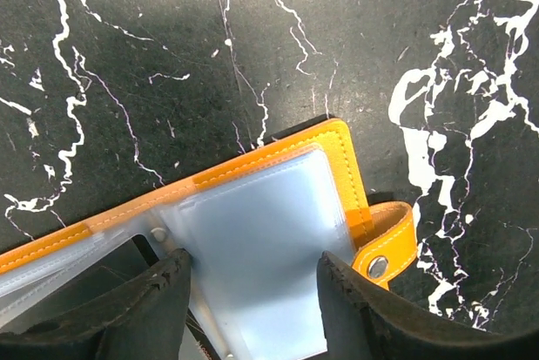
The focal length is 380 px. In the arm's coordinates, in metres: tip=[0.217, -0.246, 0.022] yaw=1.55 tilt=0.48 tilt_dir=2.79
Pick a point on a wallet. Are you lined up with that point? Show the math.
Wallet: pixel (273, 208)
Where the gripper would land: (251, 257)
Offset right in the picture: about 0.008 m
Offset up in the picture: about 0.022 m
Picture right, in the arm's axes = (cos(yaw), sin(yaw)) = (cos(1.55), sin(1.55)) = (0.021, 1.000)
Picture up, in the arm's axes = (-sin(yaw), cos(yaw)) = (-1.000, 0.021)
Move = offset right * picture right + offset up * picture up = 0.008 * (0.021, 1.000) + 0.022 * (-1.000, 0.021) = (-0.022, 0.008) m
Target = tip + move = (0.217, -0.246) + (-0.022, 0.008) = (0.195, -0.238) m
Distance to move = sqrt((-0.022)^2 + 0.008^2) = 0.023 m
Lined up (within 0.02 m)? 0.023 >= 0.02, so no
